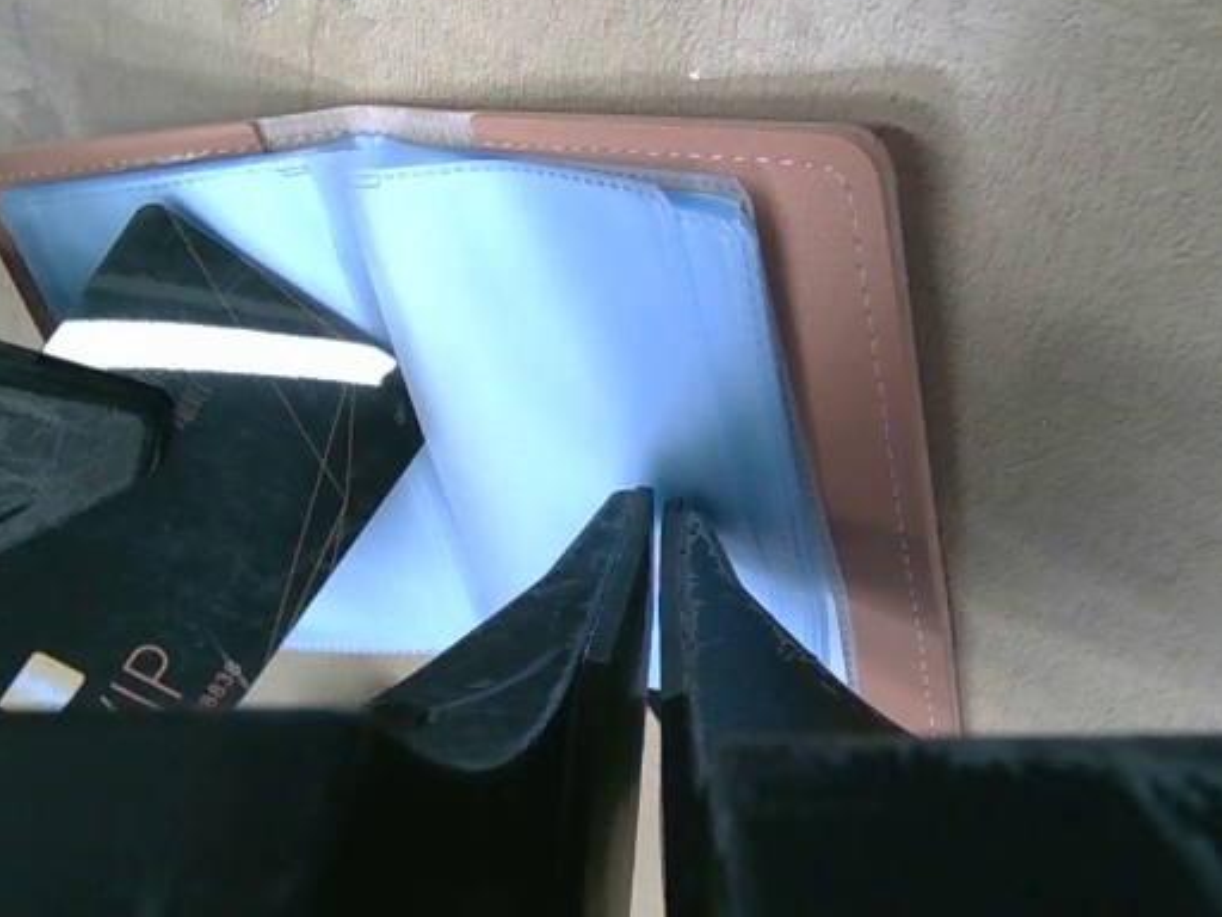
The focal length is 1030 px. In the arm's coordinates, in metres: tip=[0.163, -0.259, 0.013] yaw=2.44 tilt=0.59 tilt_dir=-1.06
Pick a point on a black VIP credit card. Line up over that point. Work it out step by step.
Black VIP credit card: at (132, 612)
Where the gripper would land: (693, 485)
Error right in the picture ≈ -0.069 m
Error up in the picture ≈ -0.019 m
Picture right, in the arm's axes = (cos(yaw), sin(yaw)) = (cos(2.44), sin(2.44)) = (-0.764, 0.645)
Picture up, in the arm's axes = (-sin(yaw), cos(yaw)) = (-0.645, -0.764)
Move = error right * picture right + error up * picture up = -0.069 * (-0.764, 0.645) + (-0.019) * (-0.645, -0.764) = (0.065, -0.030) m
Target = tip + move = (0.163, -0.259) + (0.065, -0.030) = (0.228, -0.289) m
Length of the move = sqrt(0.065^2 + (-0.030)^2) = 0.072 m
Lined up to begin with (within 0.02 m)? 0.072 >= 0.02, so no
